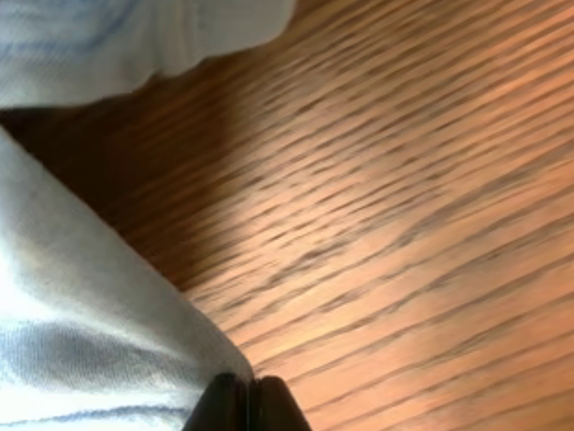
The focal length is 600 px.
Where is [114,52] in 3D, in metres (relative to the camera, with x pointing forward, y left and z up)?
(0.108, 0.032, 0.030)

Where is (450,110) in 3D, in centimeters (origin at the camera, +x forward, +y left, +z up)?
(12.0, -3.2, 2.1)

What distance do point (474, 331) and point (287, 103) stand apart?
0.248ft

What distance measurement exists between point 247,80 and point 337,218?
0.120ft

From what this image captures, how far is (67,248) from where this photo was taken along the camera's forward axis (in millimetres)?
119

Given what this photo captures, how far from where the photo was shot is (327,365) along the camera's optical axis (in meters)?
0.15

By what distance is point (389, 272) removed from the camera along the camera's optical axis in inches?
5.51

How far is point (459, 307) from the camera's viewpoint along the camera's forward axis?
0.481 feet

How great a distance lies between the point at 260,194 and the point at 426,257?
41mm

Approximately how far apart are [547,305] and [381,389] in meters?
0.05

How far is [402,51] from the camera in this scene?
0.370 ft

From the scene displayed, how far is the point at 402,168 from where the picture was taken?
12.6cm

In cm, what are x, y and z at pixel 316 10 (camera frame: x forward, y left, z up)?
(10.8, -0.5, 3.7)

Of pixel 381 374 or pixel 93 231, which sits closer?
pixel 93 231

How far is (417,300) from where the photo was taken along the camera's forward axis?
145 millimetres

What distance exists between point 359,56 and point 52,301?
8.0 cm

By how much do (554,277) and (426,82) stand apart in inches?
2.33

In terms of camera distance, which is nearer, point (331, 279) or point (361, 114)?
point (361, 114)

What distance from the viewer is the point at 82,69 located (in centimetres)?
10.9

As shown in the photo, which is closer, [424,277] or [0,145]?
[0,145]

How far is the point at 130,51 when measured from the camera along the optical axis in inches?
4.25
